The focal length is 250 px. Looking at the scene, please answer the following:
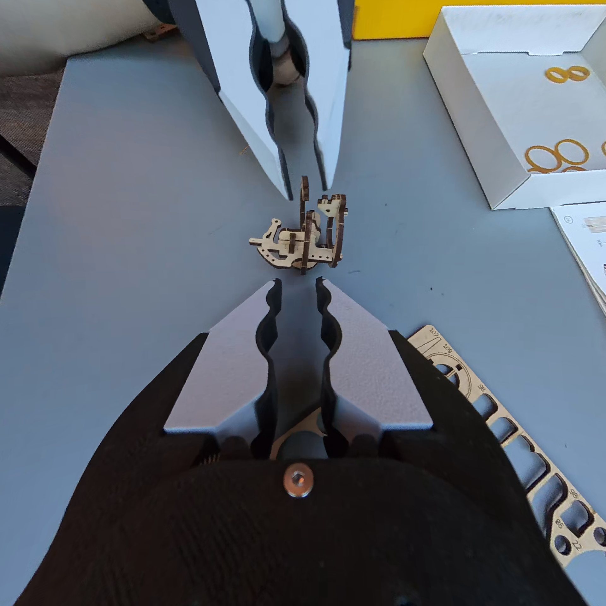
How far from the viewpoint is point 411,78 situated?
0.237 m

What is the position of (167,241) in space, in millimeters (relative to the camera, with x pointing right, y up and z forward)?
(-91, 41, 171)

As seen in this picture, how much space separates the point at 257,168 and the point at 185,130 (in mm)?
69

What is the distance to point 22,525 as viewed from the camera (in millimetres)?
118

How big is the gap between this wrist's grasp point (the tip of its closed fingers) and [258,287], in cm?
2.9

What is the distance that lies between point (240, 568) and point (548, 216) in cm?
27.1

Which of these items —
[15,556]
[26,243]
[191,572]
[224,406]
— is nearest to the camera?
[191,572]

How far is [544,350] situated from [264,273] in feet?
0.600

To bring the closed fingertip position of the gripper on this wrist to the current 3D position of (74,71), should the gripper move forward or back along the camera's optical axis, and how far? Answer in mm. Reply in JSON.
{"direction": "forward", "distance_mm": 64}

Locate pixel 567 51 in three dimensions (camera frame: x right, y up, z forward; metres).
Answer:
(0.269, 0.255, 0.258)

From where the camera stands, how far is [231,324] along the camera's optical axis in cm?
9.8

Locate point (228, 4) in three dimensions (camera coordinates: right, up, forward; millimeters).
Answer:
(-37, 146, 124)

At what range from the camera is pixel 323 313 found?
108mm

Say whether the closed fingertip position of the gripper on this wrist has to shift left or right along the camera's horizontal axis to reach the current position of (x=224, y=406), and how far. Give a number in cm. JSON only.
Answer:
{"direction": "left", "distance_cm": 1.9}

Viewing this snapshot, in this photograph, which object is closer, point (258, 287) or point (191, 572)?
point (191, 572)

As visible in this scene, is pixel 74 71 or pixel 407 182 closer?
pixel 407 182

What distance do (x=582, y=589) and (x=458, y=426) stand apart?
5.98 inches

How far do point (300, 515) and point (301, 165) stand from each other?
21.0 cm

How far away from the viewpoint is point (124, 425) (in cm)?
6.4

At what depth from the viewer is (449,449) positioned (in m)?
0.059

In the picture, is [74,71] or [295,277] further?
[74,71]

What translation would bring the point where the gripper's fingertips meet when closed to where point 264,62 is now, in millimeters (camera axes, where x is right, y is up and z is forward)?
(-24, 149, 18)

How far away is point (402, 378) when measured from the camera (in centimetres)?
7.6

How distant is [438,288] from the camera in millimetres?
169

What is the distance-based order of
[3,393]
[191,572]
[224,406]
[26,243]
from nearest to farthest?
[191,572] → [224,406] → [3,393] → [26,243]

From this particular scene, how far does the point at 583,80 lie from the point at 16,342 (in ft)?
1.661

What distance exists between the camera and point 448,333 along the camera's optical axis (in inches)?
6.28
